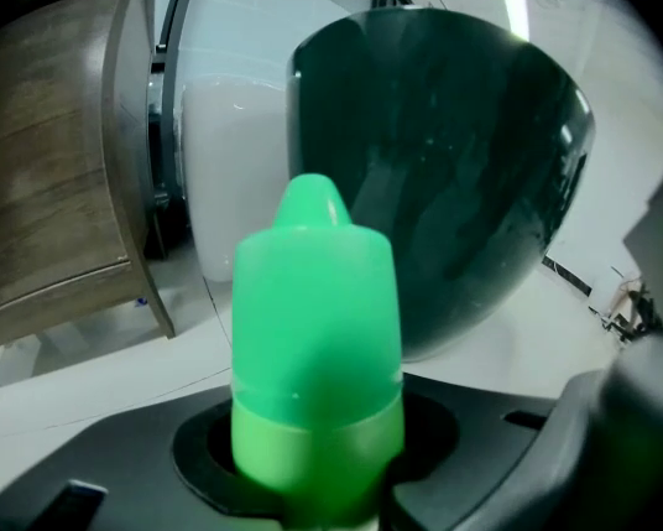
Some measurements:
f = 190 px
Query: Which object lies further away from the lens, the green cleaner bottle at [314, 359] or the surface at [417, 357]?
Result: the surface at [417, 357]
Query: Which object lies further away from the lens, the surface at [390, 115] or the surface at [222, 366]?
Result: the surface at [222, 366]
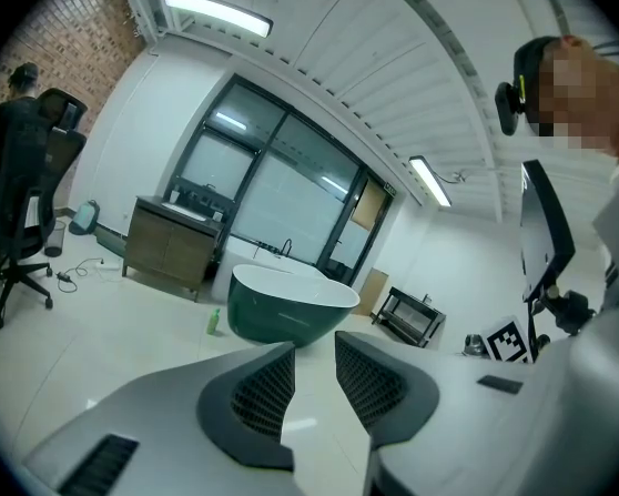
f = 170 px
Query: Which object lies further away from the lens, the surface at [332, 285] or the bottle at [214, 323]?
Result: the surface at [332, 285]
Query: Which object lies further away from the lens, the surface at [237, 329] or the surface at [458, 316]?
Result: the surface at [458, 316]
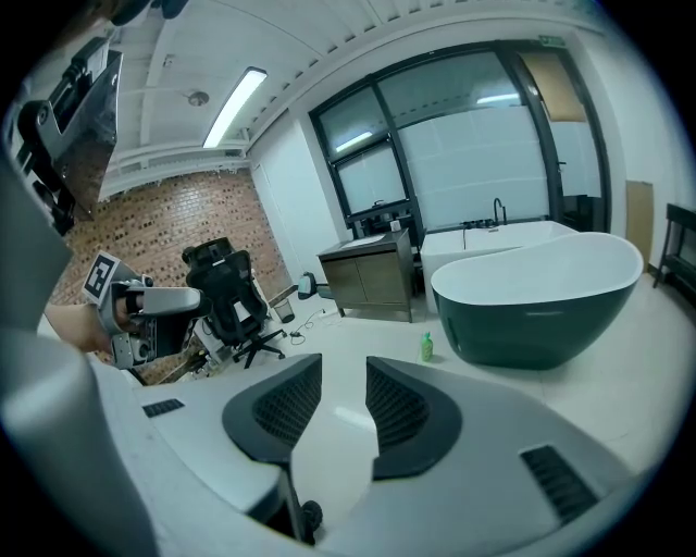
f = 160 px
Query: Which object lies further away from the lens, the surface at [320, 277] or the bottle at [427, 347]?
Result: the surface at [320, 277]
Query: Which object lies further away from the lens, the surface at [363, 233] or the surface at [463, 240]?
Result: the surface at [363, 233]
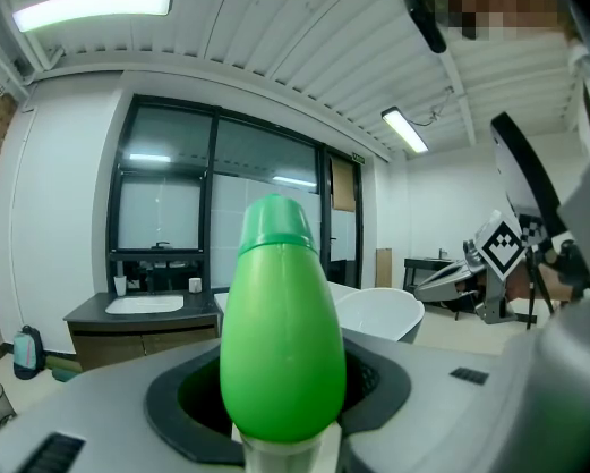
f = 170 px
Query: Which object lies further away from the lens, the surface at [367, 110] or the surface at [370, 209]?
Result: the surface at [370, 209]
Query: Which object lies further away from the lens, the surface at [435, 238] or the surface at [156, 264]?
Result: the surface at [435, 238]
